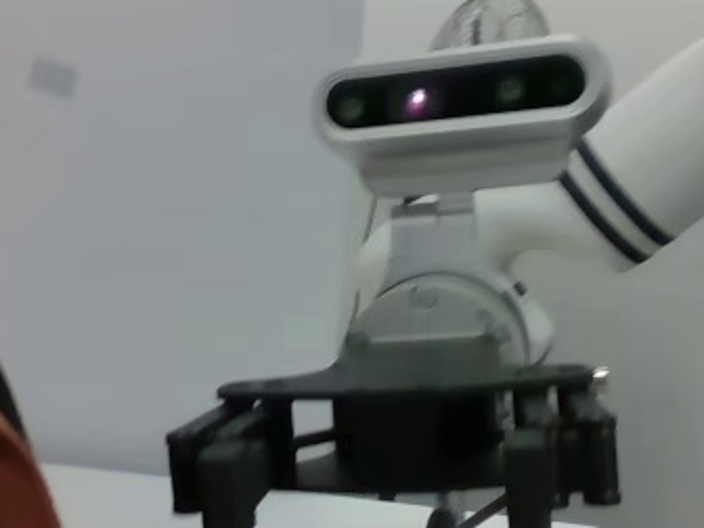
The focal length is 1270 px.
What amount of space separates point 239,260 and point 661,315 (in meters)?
1.95

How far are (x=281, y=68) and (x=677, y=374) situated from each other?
200.9 centimetres

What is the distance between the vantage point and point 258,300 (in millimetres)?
835

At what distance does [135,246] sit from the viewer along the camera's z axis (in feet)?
2.73

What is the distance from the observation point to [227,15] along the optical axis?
81.5 cm

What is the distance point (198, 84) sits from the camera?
0.82 m

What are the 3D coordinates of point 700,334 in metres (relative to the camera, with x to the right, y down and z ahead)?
(0.697, 0.145, 2.653)

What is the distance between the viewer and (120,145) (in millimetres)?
824

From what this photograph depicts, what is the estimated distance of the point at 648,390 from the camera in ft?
8.79

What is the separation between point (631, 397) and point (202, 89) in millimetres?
2018

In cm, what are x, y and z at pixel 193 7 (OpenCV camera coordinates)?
(-10.0, -16.2, 81.4)

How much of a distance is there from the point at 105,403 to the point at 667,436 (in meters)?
2.04

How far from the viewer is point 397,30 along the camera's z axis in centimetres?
255.3

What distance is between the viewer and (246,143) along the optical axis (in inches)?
32.44

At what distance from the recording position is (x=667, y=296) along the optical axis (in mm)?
2650

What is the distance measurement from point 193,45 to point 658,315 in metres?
1.99

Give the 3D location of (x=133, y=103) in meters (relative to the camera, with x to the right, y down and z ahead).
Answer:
(-0.141, -0.103, 0.821)

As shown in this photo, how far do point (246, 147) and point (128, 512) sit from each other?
9.64 inches
